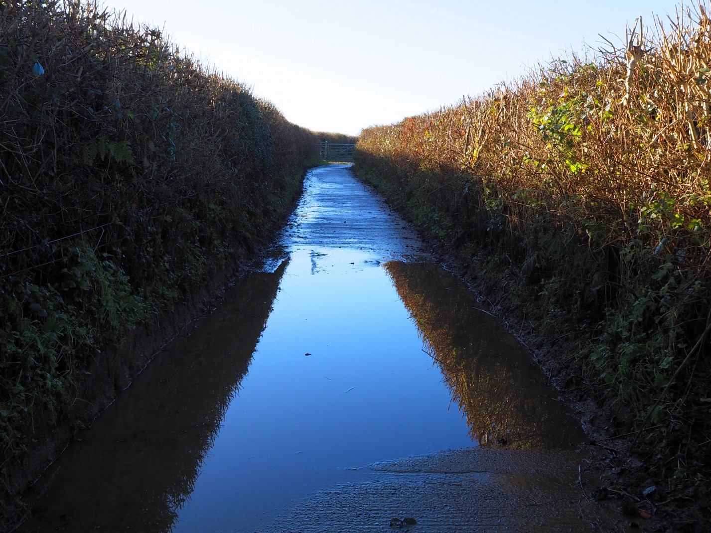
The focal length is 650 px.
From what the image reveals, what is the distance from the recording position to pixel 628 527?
382cm

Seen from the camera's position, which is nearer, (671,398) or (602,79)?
(671,398)

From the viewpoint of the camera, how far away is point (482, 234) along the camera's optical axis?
37.2 feet

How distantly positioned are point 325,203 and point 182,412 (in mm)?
17374

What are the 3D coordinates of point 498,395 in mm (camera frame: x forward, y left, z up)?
(5963, -1320, -1191)

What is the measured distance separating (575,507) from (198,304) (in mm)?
5727

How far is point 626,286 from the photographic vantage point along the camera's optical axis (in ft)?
18.9

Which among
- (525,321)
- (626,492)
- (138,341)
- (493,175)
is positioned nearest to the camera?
(626,492)

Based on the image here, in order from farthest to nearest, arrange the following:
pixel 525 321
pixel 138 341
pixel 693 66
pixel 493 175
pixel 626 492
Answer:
pixel 493 175, pixel 525 321, pixel 138 341, pixel 693 66, pixel 626 492

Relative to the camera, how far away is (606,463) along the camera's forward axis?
4.63 m

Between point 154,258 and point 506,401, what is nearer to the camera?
point 506,401

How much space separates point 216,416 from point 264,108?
1900 centimetres

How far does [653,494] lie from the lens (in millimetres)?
4094

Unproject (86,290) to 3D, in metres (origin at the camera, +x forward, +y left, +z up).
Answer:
(5.53, 2.32, -0.21)

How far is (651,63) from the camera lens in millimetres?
5838

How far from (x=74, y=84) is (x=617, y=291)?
526cm

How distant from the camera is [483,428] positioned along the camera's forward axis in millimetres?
5268

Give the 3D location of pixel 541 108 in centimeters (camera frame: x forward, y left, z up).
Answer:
(845, -241, 204)

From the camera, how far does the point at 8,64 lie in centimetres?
465

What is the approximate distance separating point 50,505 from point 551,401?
162 inches

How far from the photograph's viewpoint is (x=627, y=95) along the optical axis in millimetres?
5785

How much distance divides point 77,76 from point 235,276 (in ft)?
18.0
